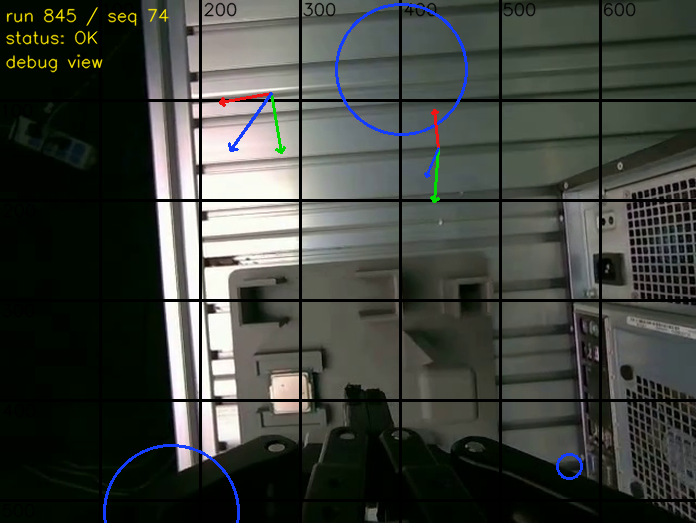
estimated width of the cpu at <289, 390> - 3.4 centimeters
